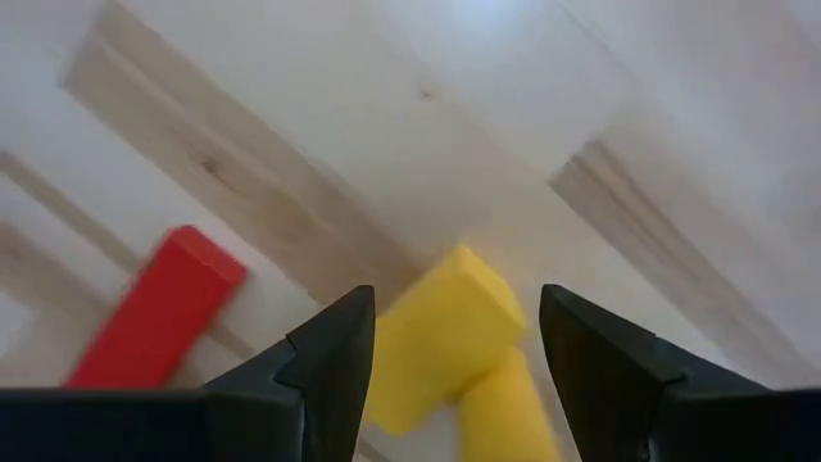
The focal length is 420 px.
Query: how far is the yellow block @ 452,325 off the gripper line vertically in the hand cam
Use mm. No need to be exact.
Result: Down: 16 mm
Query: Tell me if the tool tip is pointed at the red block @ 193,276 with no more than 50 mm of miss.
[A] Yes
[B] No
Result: B
